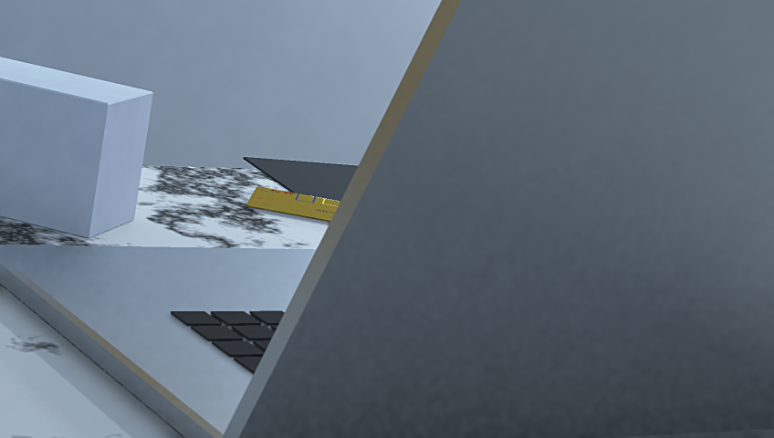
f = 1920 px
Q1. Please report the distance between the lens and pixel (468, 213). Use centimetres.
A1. 62.7 cm.

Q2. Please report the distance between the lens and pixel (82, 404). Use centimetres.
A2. 71.8 cm.

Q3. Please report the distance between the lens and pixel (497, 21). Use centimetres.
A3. 57.0 cm.

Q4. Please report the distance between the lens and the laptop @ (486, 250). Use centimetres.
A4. 64.5 cm.

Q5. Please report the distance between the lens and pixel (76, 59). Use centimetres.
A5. 143.1 cm.

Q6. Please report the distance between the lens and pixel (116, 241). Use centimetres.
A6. 95.5 cm.

